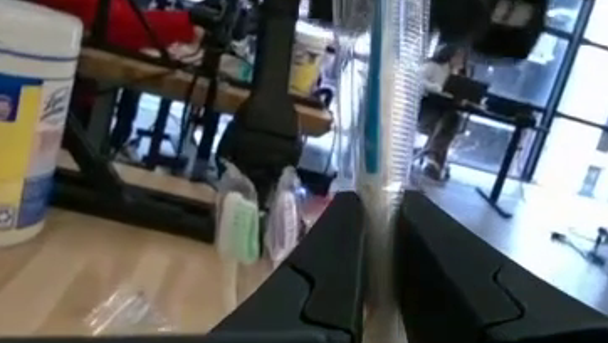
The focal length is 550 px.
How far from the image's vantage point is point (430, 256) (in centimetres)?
7.9

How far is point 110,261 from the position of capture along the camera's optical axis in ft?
1.765

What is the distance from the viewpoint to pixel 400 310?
0.321 ft

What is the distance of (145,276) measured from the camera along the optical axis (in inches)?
20.82

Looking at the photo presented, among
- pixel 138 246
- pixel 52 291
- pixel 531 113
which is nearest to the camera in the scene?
pixel 52 291

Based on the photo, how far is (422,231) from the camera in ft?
0.283

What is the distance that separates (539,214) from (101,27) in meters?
3.641

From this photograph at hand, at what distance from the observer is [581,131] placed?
15.375 ft

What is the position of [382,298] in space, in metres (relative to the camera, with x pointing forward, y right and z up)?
(0.098, 0.014, -0.022)

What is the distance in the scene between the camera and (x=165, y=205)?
25.21 inches

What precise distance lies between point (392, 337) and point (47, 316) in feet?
1.342

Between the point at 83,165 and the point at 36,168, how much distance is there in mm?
104

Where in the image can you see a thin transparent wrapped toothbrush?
(375, 15)

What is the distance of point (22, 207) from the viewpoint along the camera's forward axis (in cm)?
50.6

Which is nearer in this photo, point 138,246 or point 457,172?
point 138,246

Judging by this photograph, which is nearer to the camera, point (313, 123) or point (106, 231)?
point (106, 231)

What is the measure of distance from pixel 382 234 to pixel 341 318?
0.038 meters

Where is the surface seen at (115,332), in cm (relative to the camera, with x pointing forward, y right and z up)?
(44.5, -14.6, -12.4)
